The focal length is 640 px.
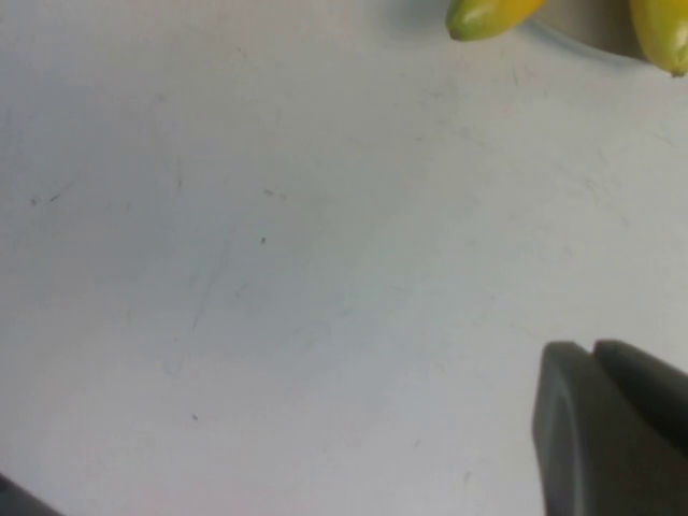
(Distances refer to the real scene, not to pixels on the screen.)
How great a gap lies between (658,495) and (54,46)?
1.147 feet

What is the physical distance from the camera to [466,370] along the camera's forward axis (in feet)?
0.98

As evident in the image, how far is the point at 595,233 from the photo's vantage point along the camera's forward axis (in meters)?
0.30

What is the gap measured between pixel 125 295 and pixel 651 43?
265mm

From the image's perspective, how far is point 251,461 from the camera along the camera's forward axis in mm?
305

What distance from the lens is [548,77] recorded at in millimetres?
310

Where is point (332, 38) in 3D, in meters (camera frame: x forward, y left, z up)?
(0.323, 0.001, 0.113)

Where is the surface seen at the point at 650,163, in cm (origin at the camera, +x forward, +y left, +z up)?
(30.1, -14.6, 4.7)

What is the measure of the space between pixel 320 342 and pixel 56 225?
146 millimetres

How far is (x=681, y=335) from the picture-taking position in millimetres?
291

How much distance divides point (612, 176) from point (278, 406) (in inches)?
7.44

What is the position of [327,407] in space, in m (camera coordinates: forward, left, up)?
(0.304, 0.004, -0.067)

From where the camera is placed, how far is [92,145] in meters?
0.33

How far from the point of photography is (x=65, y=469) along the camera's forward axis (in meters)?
0.31

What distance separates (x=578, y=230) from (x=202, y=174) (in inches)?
7.18

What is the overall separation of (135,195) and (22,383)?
10.7 centimetres

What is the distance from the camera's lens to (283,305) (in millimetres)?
312

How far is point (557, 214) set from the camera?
303mm
